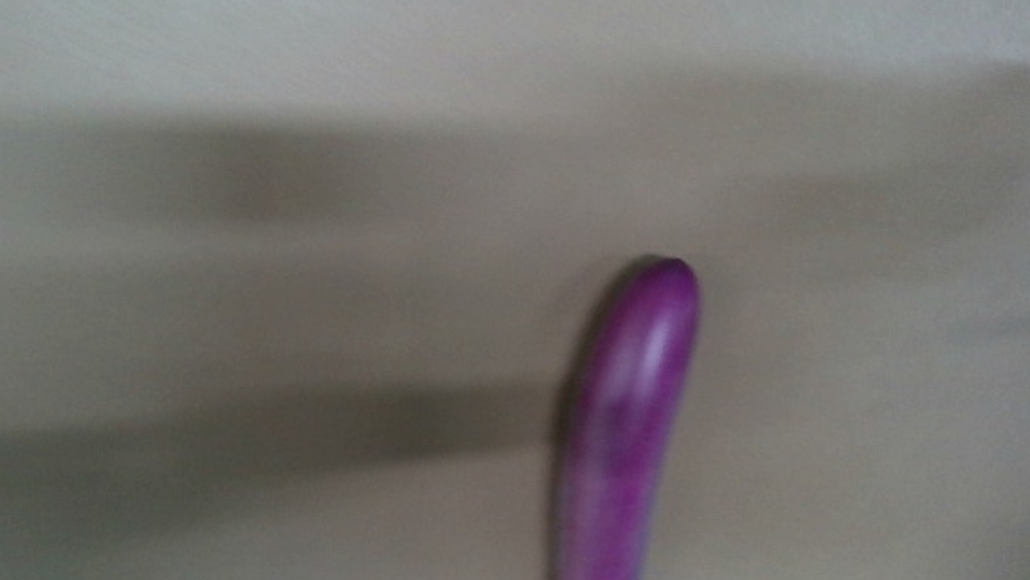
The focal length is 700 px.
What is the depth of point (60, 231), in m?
0.214
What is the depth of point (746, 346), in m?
0.304
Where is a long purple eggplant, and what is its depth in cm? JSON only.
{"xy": [631, 375], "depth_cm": 25.8}
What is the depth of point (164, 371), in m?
0.239
